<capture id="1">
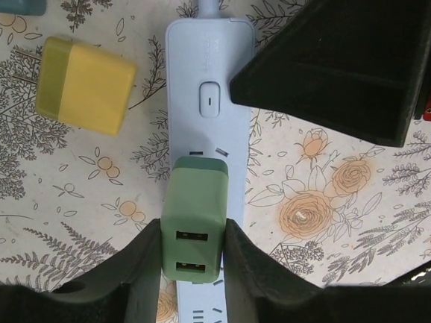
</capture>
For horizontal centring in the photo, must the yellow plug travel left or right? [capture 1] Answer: right
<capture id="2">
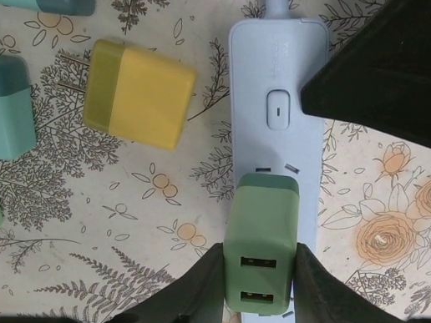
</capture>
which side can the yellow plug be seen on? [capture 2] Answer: left
